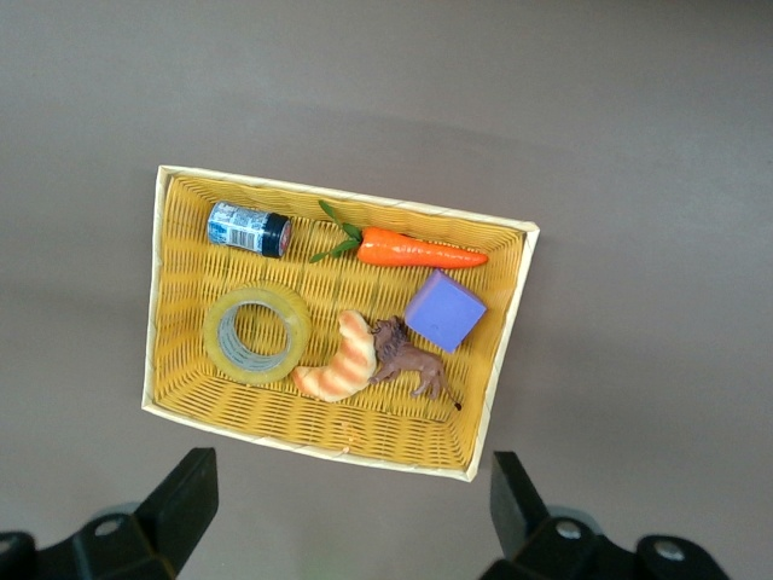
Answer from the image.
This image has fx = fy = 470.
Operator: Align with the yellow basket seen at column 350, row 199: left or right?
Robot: Left, that's it.
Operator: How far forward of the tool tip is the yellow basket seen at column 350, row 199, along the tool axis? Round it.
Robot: The yellow basket seen at column 350, row 199 is 32 cm ahead.
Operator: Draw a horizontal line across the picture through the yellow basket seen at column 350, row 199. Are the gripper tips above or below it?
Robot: The gripper tips appear below the yellow basket seen at column 350, row 199 in the picture.
